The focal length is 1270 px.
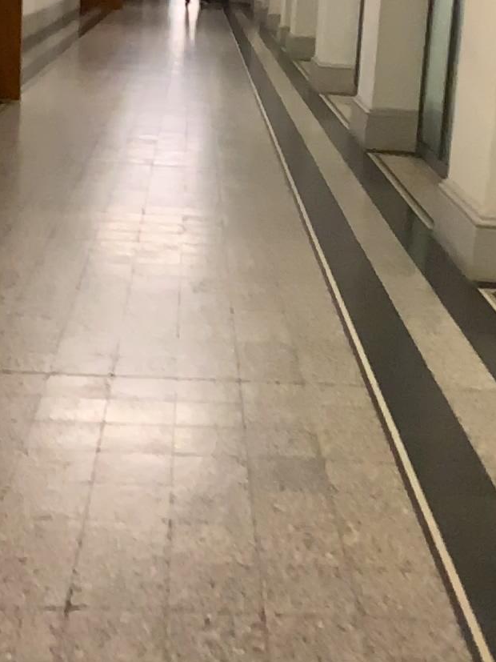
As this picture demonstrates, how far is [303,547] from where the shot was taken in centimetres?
299

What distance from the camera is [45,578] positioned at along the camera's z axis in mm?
2772

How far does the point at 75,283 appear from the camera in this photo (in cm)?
494

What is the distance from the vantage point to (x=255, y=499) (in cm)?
322

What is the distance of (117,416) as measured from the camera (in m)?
3.70

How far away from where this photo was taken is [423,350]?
4.47m

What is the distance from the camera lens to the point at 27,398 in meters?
3.78
